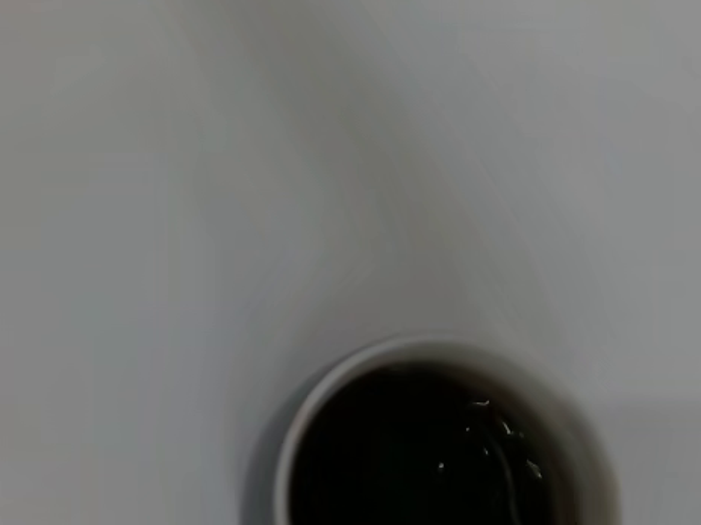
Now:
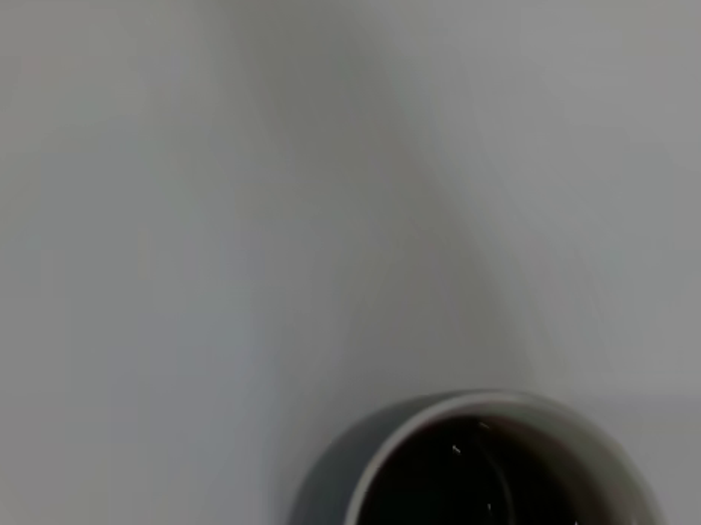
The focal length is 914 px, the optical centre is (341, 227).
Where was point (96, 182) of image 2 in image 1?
[72, 141]
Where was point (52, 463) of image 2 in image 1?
[37, 413]
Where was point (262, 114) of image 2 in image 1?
[235, 68]
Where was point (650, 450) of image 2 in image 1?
[639, 379]
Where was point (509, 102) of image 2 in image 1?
[483, 44]
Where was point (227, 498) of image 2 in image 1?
[212, 441]
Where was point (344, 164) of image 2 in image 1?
[319, 112]
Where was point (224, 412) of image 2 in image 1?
[207, 358]
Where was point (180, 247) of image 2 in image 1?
[158, 200]
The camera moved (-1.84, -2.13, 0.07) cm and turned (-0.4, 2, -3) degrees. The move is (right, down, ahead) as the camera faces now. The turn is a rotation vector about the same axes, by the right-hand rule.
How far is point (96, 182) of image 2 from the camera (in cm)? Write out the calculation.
In image 1: (72, 141)
Lens distortion: small
Without the rotation = (72, 141) rotated by (0.4, -2, 3) degrees = (42, 119)
Shift in y = 119 - 182 = -63 px
Pixels from centre = 119 - 227 = -108 px
Depth = (focal length · move down - pixels from centre · move ahead) / shift = (914 · (-2.13) - (-108) · 0.07) / (-63) = (-1946.82 - (-7.56)) / (-63) = -1939.26 / (-63) = 30.8 cm
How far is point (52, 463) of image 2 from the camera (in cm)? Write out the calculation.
In image 1: (37, 413)
Lens distortion: small
Without the rotation = (37, 413) rotated by (0.4, -2, 3) degrees = (-8, 391)
Shift in y = 391 - 463 = -72 px
Pixels from centre = 391 - 227 = 164 px
Depth = (focal length · move down - pixels from centre · move ahead) / shift = (914 · (-2.13) - 164 · 0.07) / (-72) = (-1946.82 - 11.48) / (-72) = -1958.3 / (-72) = 27.2 cm
